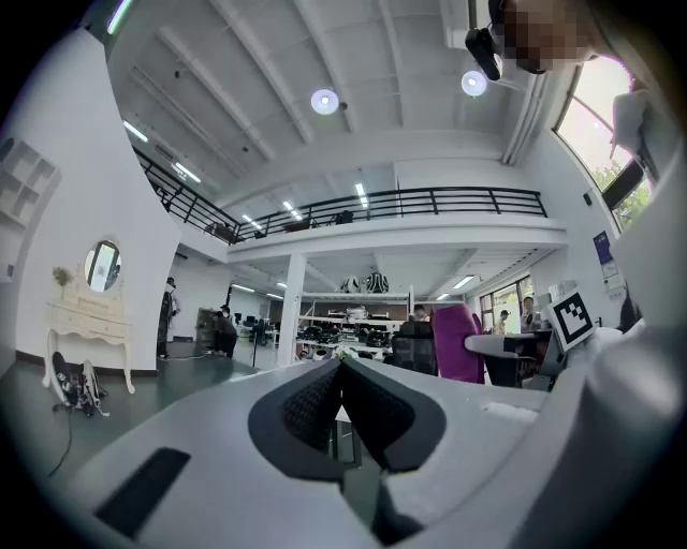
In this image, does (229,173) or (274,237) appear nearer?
(274,237)

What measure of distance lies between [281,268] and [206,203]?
112.20 inches

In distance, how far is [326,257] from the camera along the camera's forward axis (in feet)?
12.921

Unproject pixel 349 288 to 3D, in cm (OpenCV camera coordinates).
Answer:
(12.8, 21.7, 274.9)

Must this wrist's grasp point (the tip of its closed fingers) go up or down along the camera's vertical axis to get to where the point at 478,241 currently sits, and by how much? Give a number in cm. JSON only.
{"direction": "up", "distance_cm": 59.8}

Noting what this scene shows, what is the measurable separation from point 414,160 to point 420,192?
1167 millimetres

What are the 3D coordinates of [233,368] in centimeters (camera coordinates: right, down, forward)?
(-219.4, 187.0, 266.9)

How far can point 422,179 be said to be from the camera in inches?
118.78

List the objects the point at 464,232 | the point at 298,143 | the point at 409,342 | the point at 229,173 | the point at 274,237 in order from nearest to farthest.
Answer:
the point at 409,342 → the point at 464,232 → the point at 274,237 → the point at 298,143 → the point at 229,173

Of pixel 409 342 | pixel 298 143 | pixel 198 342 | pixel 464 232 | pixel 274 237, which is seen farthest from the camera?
pixel 298 143

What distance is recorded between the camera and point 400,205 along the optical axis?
2.880 meters

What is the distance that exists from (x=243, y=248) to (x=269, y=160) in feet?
11.786

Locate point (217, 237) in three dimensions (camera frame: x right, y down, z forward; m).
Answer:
(-3.623, -1.136, 3.986)

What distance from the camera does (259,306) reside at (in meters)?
6.463

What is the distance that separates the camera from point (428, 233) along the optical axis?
93.95 inches

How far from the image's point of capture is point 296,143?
4.362 m

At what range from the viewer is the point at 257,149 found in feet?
14.106

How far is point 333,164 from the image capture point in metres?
3.981

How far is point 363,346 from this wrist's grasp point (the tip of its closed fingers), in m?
2.585

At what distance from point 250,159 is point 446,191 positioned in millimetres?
6209

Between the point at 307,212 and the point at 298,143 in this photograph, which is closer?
the point at 307,212

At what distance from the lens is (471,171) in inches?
103.07

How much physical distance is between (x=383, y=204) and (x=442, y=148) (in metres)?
2.369

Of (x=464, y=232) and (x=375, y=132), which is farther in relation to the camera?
(x=375, y=132)

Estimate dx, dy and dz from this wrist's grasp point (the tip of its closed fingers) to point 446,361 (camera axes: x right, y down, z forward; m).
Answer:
(0.158, 0.084, 0.106)

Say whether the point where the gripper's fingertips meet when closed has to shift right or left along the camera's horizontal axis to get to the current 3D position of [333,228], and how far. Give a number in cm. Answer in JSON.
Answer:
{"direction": "left", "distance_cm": 16.5}

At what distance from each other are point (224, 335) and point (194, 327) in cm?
181.4
